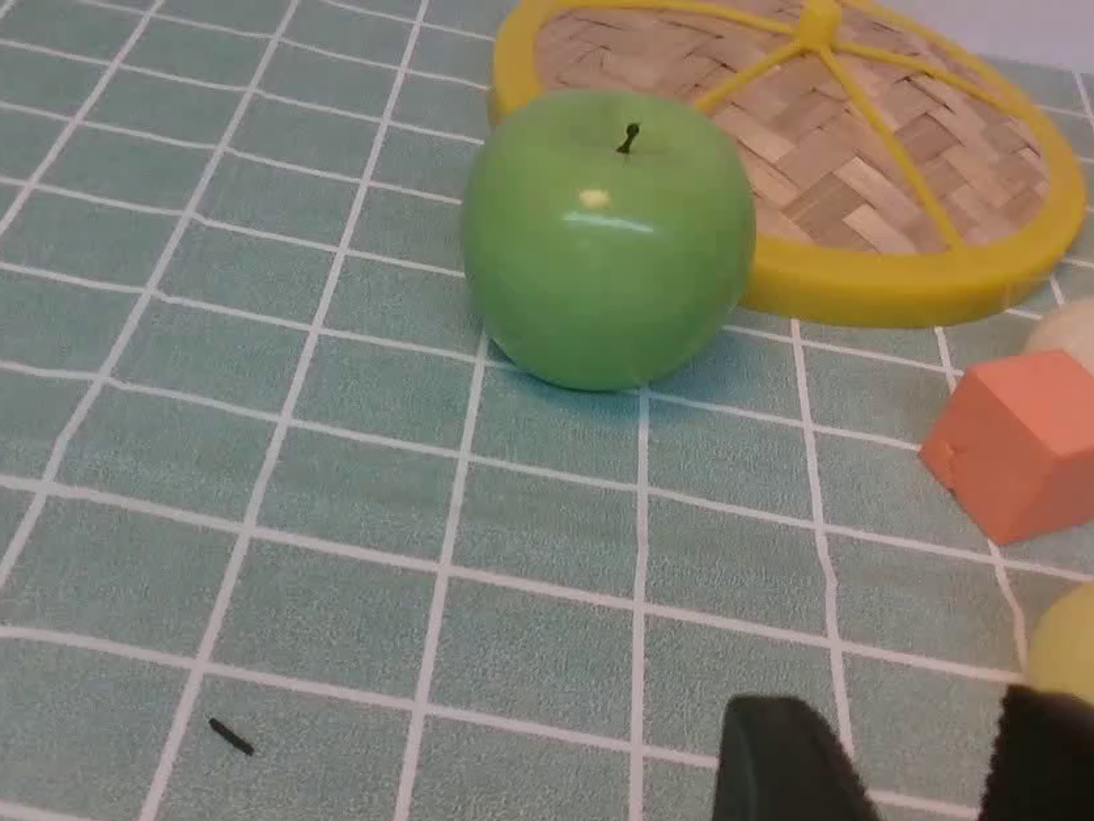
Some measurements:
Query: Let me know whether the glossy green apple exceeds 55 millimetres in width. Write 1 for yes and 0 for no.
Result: 1
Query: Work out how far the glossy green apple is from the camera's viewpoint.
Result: 284 millimetres.
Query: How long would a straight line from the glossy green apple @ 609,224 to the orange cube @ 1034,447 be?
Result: 121 millimetres.
